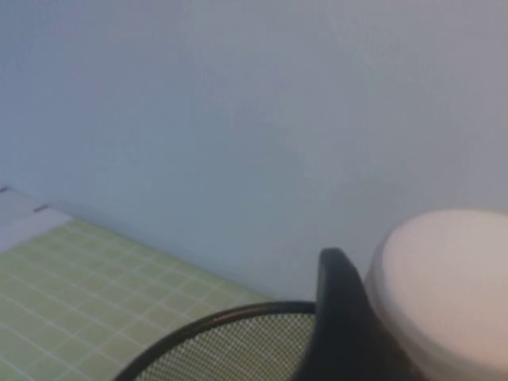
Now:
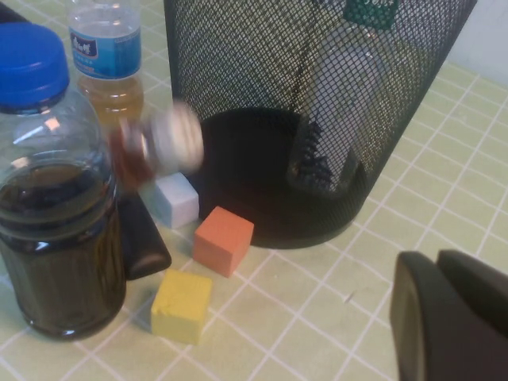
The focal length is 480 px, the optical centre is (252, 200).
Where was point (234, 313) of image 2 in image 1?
out of view
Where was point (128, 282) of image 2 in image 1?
out of view
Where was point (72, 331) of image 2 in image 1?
out of view
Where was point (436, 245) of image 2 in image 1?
out of view
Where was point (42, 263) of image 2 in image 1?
out of view
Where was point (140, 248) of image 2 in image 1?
out of view
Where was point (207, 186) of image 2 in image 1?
out of view
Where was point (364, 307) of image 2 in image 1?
out of view
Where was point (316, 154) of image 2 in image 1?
out of view
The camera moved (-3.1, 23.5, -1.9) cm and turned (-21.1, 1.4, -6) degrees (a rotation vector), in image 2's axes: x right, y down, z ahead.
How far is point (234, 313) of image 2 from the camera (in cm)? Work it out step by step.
In image 1: out of view, so can't triangulate
Depth by eye ≈ 36.4 cm
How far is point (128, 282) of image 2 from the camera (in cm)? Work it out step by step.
In image 1: out of view, so can't triangulate
Depth by eye ≈ 37.2 cm
